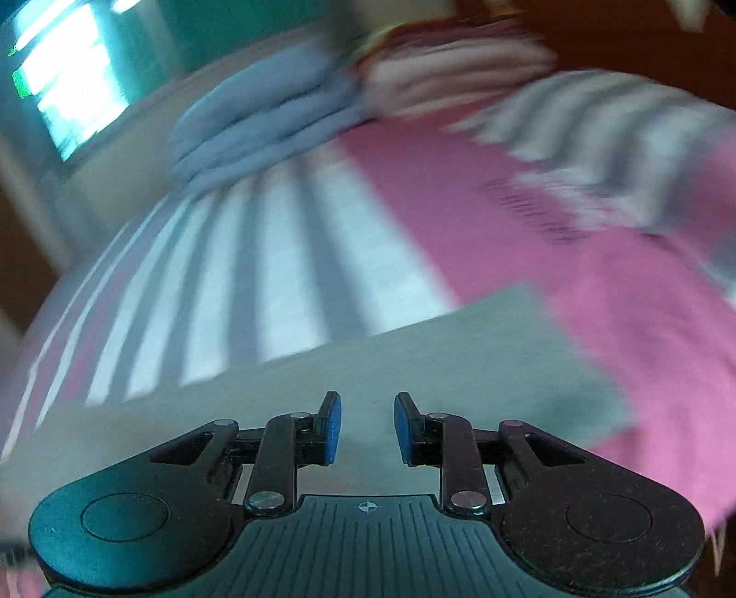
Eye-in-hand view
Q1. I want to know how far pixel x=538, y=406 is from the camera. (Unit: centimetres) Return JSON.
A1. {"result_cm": 18.5}

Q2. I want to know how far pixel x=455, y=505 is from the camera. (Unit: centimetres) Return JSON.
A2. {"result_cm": 5.5}

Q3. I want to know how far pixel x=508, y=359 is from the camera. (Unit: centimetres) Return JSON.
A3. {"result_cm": 21.4}

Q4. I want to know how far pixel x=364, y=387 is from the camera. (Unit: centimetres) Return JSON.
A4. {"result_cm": 23.5}

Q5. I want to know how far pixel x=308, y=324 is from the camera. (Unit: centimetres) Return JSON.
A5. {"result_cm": 29.3}

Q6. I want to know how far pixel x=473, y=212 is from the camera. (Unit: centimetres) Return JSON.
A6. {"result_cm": 33.9}

